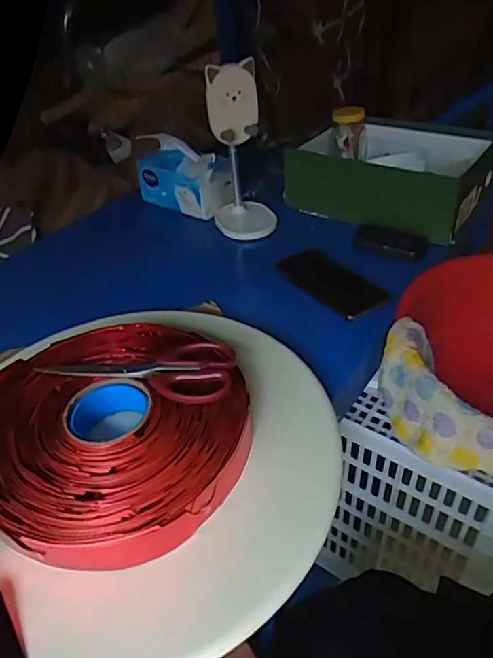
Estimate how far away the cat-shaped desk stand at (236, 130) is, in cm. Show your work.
Endpoints: (223, 65), (249, 241)
Real span ≈ 29.1 cm
Span in pixels = √((249 − 223)² + (241 − 65)²) = 178 px
Focal length ≈ 500 px
Distance from the camera = focal length × real span ÷ span in pixels = 500 × 29.1 ÷ 178 = 81.7 cm
